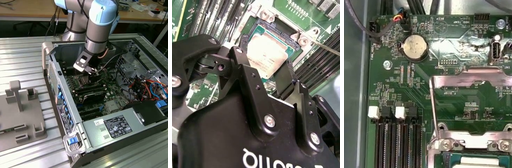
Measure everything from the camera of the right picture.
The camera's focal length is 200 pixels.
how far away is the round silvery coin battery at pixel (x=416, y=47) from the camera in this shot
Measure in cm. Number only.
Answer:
16.6
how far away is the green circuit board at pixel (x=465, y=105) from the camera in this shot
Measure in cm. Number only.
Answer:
16.6
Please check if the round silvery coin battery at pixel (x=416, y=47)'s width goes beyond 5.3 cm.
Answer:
No
